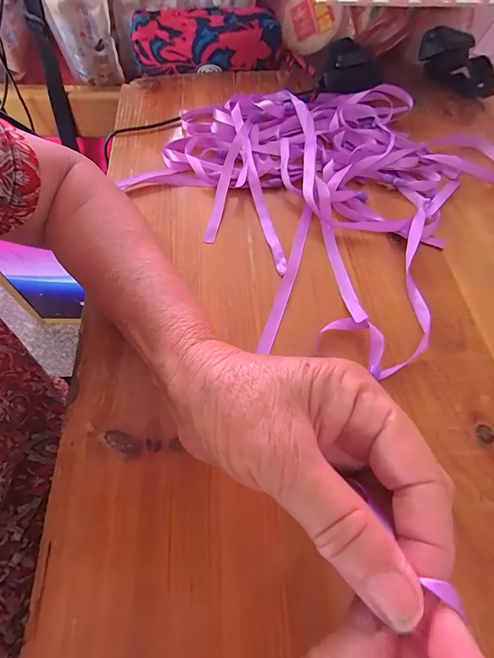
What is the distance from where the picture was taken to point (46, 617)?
19.3 centimetres

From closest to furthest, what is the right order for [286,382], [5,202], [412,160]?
[286,382]
[5,202]
[412,160]

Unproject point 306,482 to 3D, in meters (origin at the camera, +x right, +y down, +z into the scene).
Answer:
(0.019, 0.051, 0.124)

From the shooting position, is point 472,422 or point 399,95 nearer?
point 472,422

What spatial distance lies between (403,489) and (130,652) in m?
0.166

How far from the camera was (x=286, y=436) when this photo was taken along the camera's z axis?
0.421 ft

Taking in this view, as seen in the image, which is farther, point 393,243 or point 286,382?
point 393,243

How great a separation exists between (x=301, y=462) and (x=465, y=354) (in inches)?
7.95

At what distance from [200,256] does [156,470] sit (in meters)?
0.173

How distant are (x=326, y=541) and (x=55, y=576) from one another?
169 mm

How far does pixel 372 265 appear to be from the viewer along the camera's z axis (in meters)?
0.305

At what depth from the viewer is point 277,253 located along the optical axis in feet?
0.994

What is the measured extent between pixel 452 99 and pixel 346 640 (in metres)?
0.548

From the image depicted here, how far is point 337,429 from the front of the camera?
0.462ft

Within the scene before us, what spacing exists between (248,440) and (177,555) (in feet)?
0.407

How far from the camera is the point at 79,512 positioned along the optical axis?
0.217 metres

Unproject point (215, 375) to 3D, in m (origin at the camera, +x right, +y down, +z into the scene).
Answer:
(-0.014, 0.019, 0.148)

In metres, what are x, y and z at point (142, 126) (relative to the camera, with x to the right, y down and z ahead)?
(-0.122, -0.236, 0.387)

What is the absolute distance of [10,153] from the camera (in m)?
0.203

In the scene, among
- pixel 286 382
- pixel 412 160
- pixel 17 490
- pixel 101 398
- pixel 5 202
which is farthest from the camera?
pixel 412 160

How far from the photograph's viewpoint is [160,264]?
21.0 cm

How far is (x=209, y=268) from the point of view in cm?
29.8

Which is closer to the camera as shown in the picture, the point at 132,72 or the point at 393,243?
the point at 393,243
